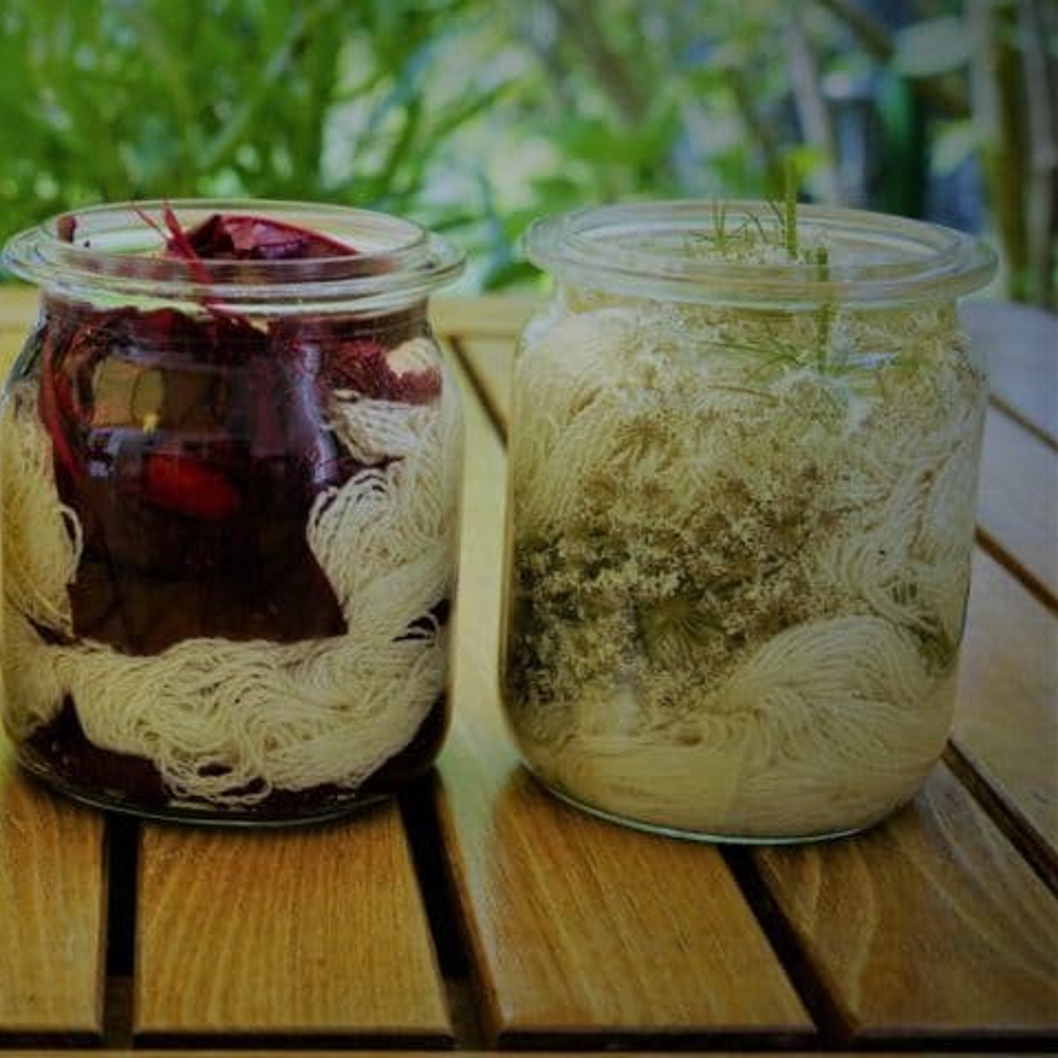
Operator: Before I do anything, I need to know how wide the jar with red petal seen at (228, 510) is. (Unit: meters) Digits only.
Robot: 0.101
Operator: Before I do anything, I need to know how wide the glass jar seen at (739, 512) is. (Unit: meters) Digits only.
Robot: 0.102
